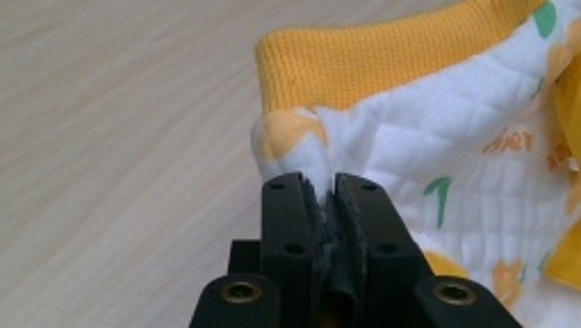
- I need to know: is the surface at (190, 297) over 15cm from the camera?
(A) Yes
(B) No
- A
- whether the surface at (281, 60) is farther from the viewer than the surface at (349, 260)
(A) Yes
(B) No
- A
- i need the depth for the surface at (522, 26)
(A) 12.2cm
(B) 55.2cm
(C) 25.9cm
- A
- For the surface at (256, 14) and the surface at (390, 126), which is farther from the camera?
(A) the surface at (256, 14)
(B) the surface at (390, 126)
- A
